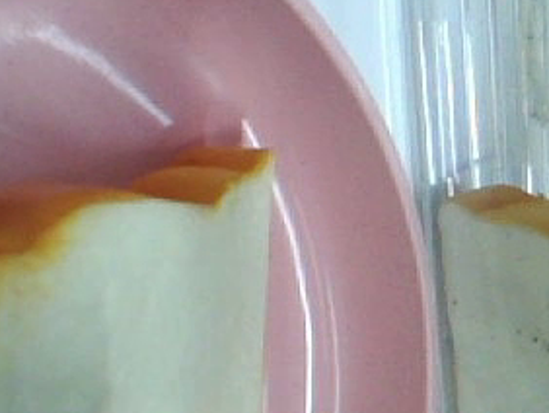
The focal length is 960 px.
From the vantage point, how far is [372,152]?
7.70 inches

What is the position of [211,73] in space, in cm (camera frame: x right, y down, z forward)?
(-1.2, -2.6, 18.9)

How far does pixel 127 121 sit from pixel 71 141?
13mm

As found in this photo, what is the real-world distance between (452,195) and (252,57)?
0.090m

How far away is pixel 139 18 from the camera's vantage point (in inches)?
7.01

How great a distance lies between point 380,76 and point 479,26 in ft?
0.121

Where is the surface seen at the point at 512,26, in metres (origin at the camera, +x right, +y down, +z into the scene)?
(0.062, -0.048, 0.270)

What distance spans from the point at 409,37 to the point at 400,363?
0.272 feet

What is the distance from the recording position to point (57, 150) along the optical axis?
0.175m

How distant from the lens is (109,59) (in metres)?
0.179

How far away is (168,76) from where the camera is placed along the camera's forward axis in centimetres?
18.6

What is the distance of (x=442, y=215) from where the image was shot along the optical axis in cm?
25.2

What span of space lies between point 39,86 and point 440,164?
0.120 meters

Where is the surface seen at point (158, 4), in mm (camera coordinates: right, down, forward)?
(-21, -37, 177)

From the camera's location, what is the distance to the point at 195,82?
18.9 cm

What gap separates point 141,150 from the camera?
7.36 inches

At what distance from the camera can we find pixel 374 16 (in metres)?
0.238
